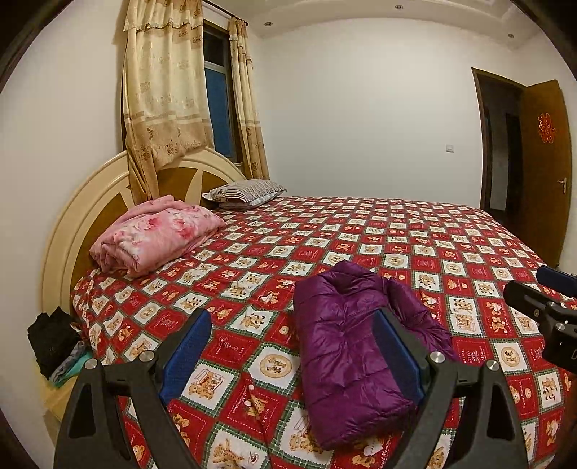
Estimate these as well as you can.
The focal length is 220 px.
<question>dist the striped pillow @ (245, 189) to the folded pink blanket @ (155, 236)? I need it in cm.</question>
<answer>84.0 centimetres</answer>
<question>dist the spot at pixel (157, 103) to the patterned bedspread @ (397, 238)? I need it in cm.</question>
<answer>146.0 centimetres</answer>
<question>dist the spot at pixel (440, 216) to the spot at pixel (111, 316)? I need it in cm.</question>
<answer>151.9 centimetres</answer>
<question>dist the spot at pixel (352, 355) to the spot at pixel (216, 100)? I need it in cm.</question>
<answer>207.0 centimetres</answer>
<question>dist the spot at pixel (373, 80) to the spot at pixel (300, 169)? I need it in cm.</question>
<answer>134.4 centimetres</answer>
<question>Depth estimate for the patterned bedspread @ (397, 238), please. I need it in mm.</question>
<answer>785 millimetres</answer>
